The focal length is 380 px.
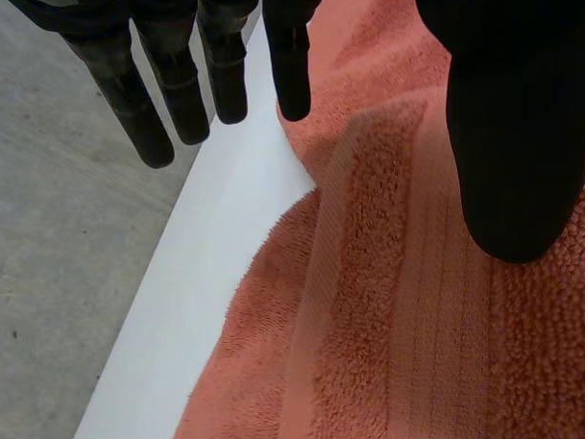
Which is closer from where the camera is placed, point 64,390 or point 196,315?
point 196,315

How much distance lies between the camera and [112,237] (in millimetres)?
480

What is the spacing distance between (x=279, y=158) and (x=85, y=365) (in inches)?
13.34

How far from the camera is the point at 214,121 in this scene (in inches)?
23.14

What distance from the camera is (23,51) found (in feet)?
1.505

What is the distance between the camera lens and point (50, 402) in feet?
1.327

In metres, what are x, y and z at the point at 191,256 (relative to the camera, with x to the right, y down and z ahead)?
(-0.099, 0.037, 0.371)

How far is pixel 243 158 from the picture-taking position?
387 mm

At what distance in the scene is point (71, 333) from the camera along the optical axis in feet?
1.409

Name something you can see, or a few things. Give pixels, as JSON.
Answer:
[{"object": "towel", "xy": [415, 326]}]

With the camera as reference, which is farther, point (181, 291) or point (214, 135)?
point (214, 135)

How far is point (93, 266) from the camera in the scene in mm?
459

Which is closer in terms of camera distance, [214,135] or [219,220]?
[219,220]

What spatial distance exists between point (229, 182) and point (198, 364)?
7.52 inches

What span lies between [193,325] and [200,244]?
3.79 inches

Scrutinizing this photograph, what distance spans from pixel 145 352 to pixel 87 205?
0.722 ft

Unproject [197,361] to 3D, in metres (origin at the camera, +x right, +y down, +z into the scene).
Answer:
(-0.065, 0.097, 0.255)

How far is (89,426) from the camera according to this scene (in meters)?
0.385
